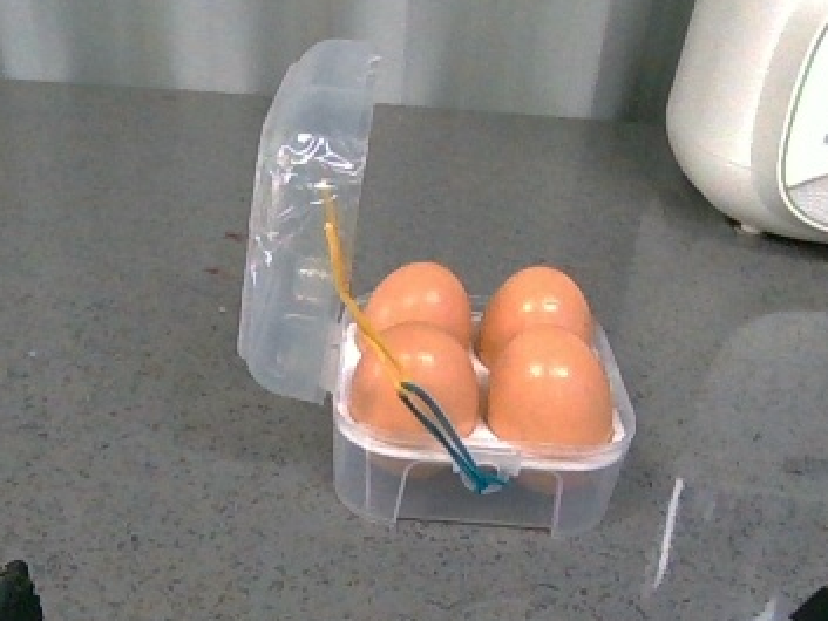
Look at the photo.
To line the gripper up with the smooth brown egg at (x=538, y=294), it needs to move 63 millimeters to the right.
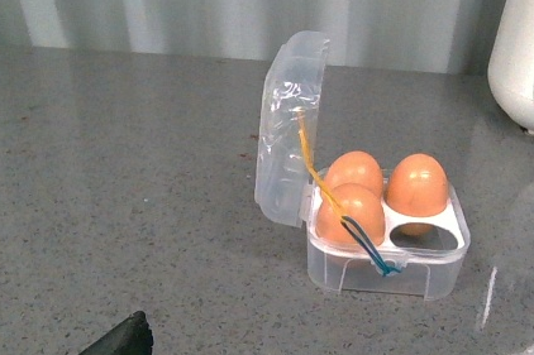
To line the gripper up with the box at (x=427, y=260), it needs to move 59 millimeters to the right.
